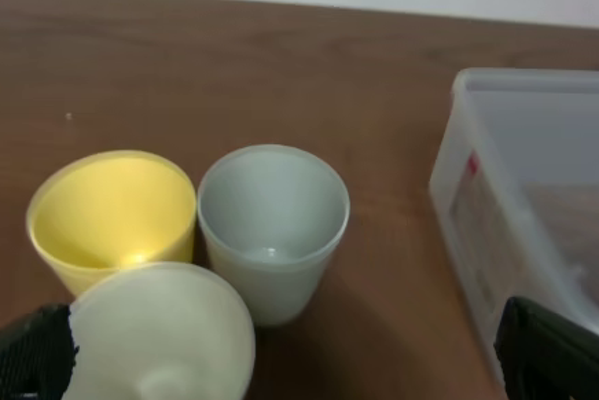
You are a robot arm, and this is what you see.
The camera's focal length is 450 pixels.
Suppose the white cup at (x=271, y=197) is dragged straight away from the yellow cup at (x=113, y=206). Which way does it move in the camera's view, left or right?

right

For someone being photographed and looking back at this camera, is the yellow cup at (x=113, y=206) on their left or right?

right

